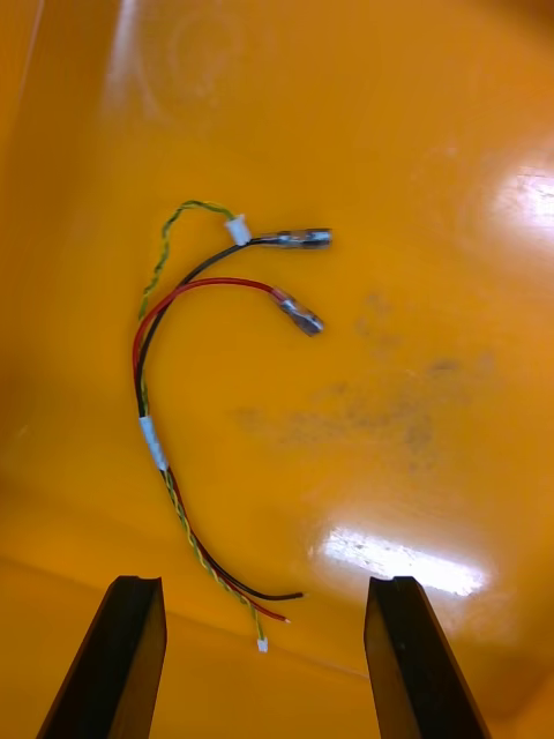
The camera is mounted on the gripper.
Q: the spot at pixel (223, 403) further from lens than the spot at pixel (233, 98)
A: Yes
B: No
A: A
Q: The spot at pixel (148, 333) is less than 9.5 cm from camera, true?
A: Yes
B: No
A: B
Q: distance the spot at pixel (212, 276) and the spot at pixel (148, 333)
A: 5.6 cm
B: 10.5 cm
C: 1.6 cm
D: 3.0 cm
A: D
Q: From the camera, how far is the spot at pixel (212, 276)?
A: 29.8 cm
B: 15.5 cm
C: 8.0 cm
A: B
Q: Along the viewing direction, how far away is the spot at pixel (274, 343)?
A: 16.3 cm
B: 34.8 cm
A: A
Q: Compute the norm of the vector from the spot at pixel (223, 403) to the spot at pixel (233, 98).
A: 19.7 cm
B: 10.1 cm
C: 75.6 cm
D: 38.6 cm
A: B
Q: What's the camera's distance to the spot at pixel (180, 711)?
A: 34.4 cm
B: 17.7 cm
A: B
